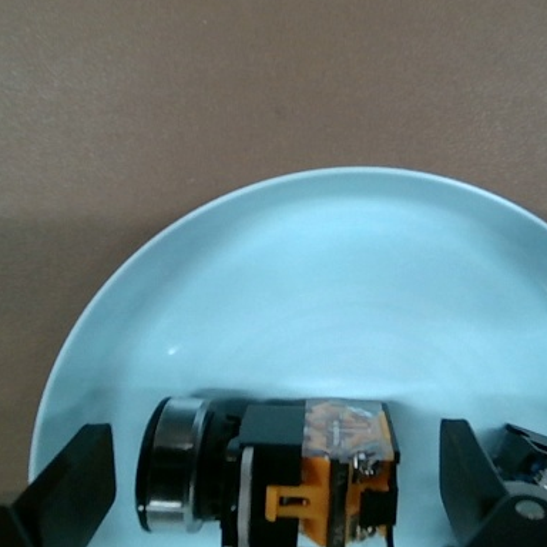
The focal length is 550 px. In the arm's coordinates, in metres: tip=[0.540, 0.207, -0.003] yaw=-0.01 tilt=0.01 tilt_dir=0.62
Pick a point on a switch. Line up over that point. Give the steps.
Switch: at (282, 477)
Going straight down, the gripper lands at: (280, 433)
Error right in the picture ~ 0.002 m
Error up in the picture ~ 0.002 m
Picture right, in the arm's axes = (cos(yaw), sin(yaw)) = (cos(-0.01), sin(-0.01)) = (1.000, -0.010)
Picture up, in the arm's axes = (-sin(yaw), cos(yaw)) = (0.010, 1.000)
Move = error right * picture right + error up * picture up = 0.002 * (1.000, -0.010) + 0.002 * (0.010, 1.000) = (0.002, 0.002) m
New position = tip + move = (0.540, 0.207) + (0.002, 0.002) = (0.542, 0.209) m
Length of the move = sqrt(0.002**2 + 0.002**2) = 0.003 m
Lined up before moving (within 0.02 m)? 0.003 < 0.02, so yes
